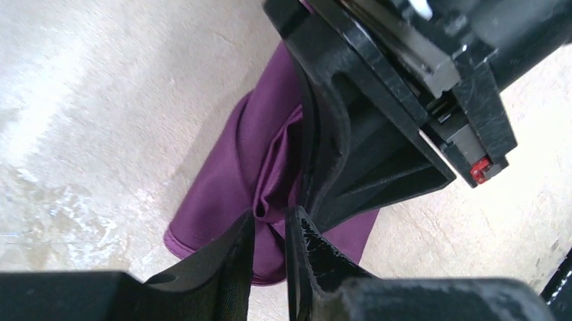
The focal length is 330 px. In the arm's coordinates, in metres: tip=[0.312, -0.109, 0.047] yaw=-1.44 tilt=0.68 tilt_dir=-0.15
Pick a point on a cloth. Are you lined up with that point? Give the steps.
Cloth: at (247, 178)
Going straight down, the gripper lands at: (265, 197)
Gap right in the image ≈ -0.010 m
Gap up in the image ≈ 0.009 m
Image right, in the arm's axes = (cos(yaw), sin(yaw)) = (cos(-1.44), sin(-1.44)) = (0.130, -0.991)
Image up, in the arm's axes = (-sin(yaw), cos(yaw)) = (0.991, 0.130)
Move = gap right * image right + gap up * image up = -0.010 * (0.130, -0.991) + 0.009 * (0.991, 0.130) = (0.008, 0.011) m
Target = tip + move = (0.312, -0.109) + (0.008, 0.011) = (0.320, -0.098) m
Distance to move = sqrt(0.008^2 + 0.011^2) = 0.014 m
Lined up (within 0.02 m)? 0.014 < 0.02, so yes
